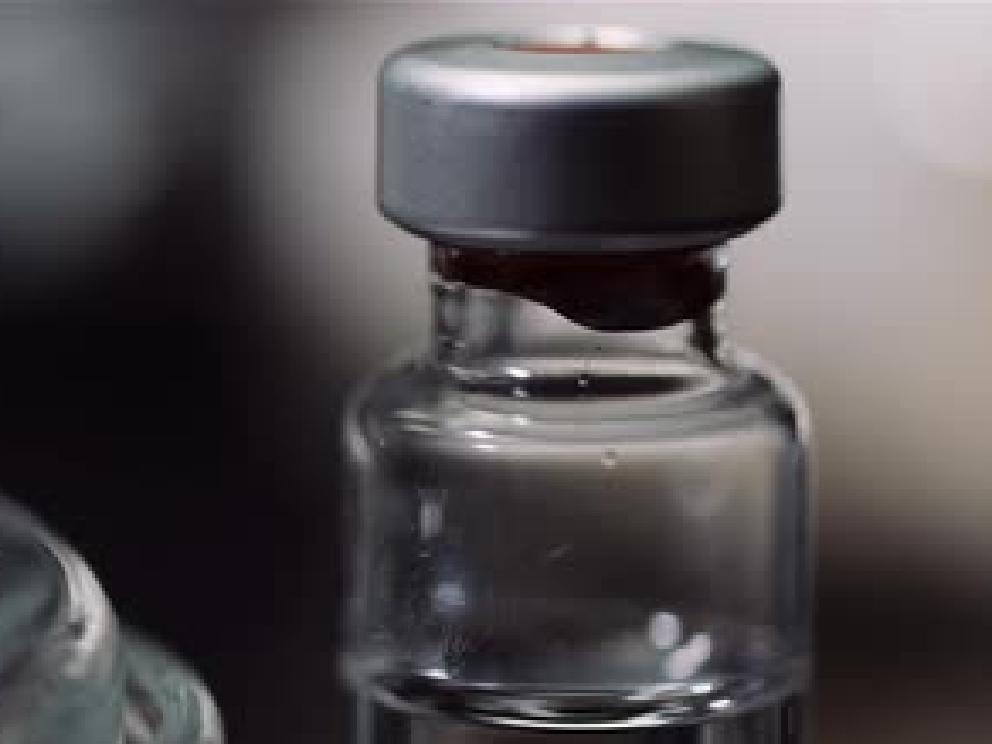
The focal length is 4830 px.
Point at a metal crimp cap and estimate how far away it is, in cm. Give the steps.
Position in the image: (579, 140)
Opposite edges: (382, 140), (776, 144)
Size in the image = sqrt((776 - 382)^2 + (144 - 140)^2) = 394 px
True size: about 1.3 cm
Distance from the camera = focal length * true size / size in the image = 4830 * 1.3 / 394 = 15.9 cm
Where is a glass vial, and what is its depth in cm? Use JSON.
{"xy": [575, 562], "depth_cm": 17.5}
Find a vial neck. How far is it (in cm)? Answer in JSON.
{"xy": [575, 314], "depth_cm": 16.8}
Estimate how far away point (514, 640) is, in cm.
17.5
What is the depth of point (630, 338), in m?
0.171
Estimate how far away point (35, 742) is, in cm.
15.6
